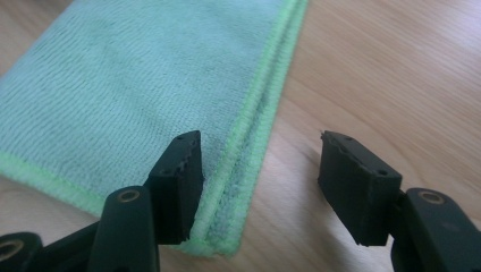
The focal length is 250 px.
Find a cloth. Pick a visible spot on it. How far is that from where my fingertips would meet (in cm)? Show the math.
Where the fingertips would meet: at (259, 150), depth ≈ 11.2 cm
Cloth: at (141, 85), depth ≈ 11.3 cm
Ahead = object depth - fingertip depth = 11.3 - 11.2 = 0.1 cm
Right of the fingertips ≈ -5.4 cm
Down from the fingertips ≈ -3.0 cm
Straight-line distance = sqrt(ahead^2 + right^2 + down^2) = sqrt(0.1^2 + (-5.4)^2 + (-3.0)^2) = 6.2 cm
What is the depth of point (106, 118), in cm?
10.5
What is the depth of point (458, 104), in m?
0.12
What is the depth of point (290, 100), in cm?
12.5
